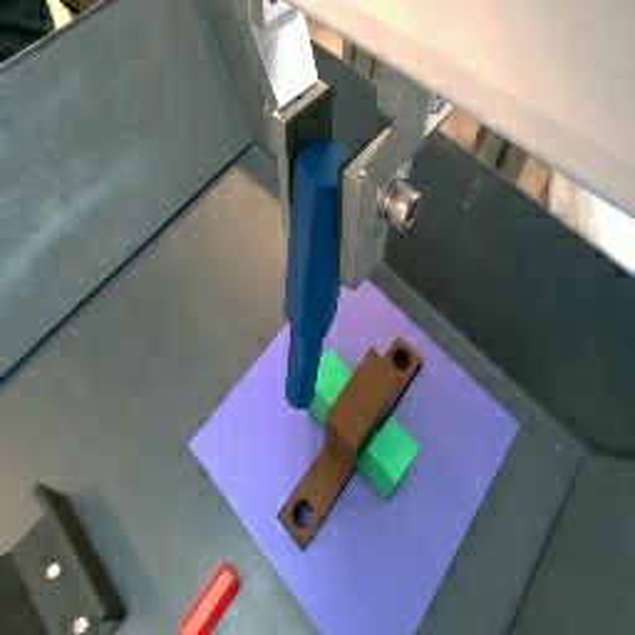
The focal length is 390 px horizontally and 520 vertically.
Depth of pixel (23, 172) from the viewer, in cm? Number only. 45.8
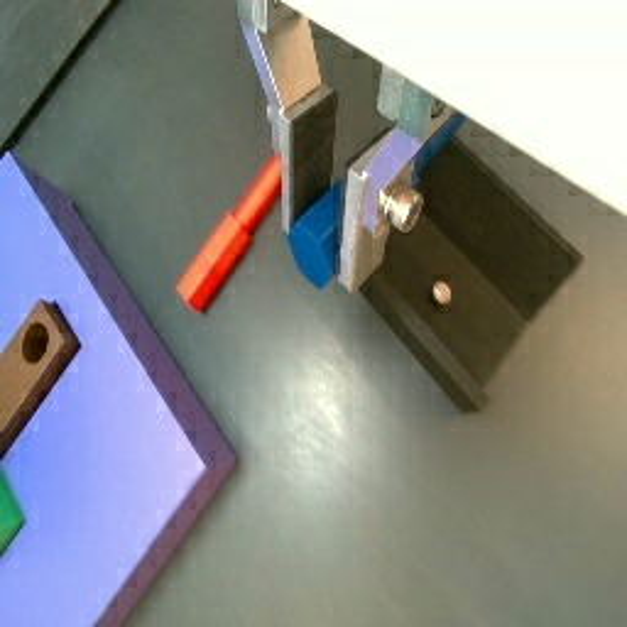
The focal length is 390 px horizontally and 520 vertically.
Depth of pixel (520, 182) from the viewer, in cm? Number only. 25.4
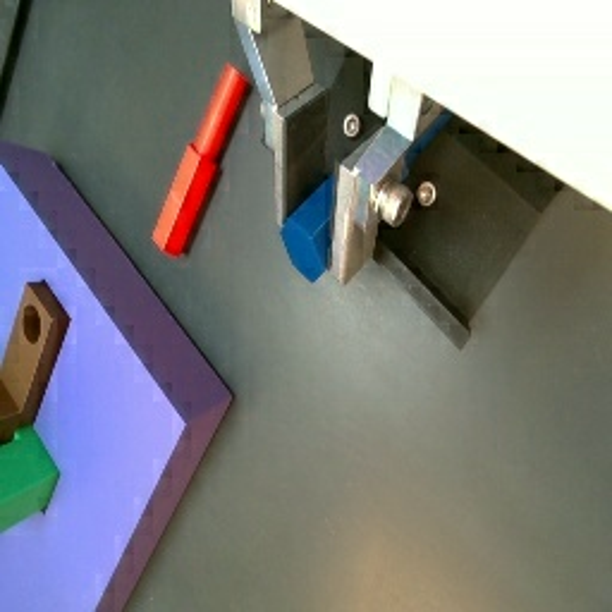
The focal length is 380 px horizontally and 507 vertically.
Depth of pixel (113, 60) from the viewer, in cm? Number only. 28.6
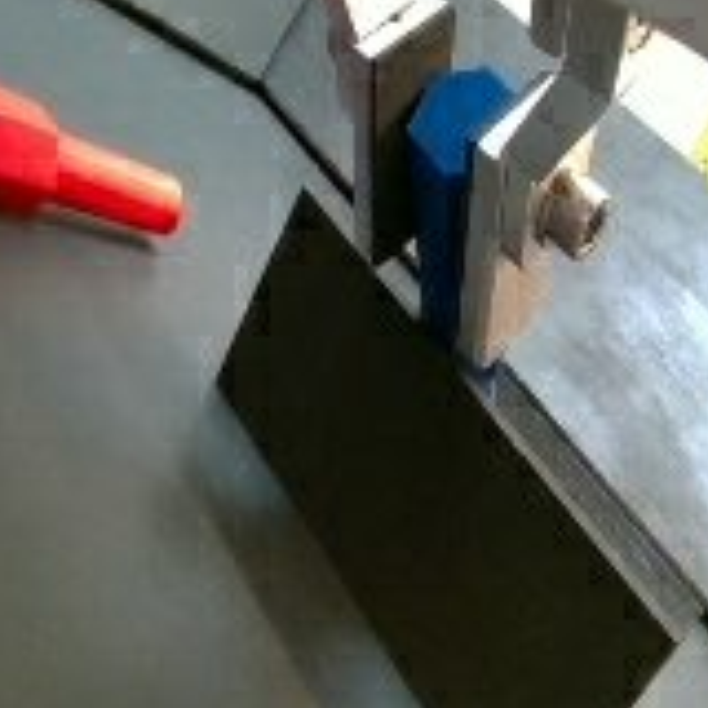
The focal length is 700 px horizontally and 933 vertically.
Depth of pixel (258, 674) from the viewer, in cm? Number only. 13.0
